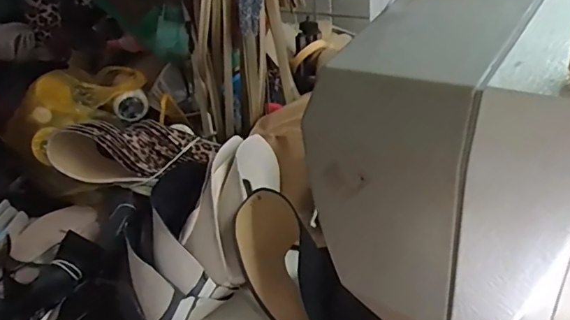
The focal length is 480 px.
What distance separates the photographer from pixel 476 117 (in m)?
0.156

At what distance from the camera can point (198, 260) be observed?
1.885 ft

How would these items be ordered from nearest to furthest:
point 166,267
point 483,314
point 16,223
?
point 483,314 < point 166,267 < point 16,223

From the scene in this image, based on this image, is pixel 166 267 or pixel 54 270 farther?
pixel 54 270

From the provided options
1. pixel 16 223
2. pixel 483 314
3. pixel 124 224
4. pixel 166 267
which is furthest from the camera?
pixel 16 223

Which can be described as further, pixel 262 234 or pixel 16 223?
pixel 16 223

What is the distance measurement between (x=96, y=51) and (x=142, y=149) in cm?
39.9

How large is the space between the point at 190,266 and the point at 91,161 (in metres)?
0.285

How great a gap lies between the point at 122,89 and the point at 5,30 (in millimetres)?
422

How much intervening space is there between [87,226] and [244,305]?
11.35 inches

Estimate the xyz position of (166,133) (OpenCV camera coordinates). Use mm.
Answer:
(-186, -41, 741)

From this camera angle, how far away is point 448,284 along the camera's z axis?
0.200 metres

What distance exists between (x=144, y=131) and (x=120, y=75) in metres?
0.154

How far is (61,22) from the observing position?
103.0 cm

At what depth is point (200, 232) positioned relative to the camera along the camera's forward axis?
57.9 cm

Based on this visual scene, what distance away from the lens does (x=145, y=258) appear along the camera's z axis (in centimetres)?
57.4

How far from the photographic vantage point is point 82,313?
1.997ft

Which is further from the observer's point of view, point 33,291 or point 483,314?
point 33,291

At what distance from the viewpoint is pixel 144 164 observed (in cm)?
70.7

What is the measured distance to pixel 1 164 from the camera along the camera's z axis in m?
0.731

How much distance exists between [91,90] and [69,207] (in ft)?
0.644

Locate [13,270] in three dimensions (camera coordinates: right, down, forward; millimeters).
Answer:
(-389, 159, 660)

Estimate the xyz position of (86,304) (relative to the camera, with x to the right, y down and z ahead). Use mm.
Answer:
(-267, 194, 628)
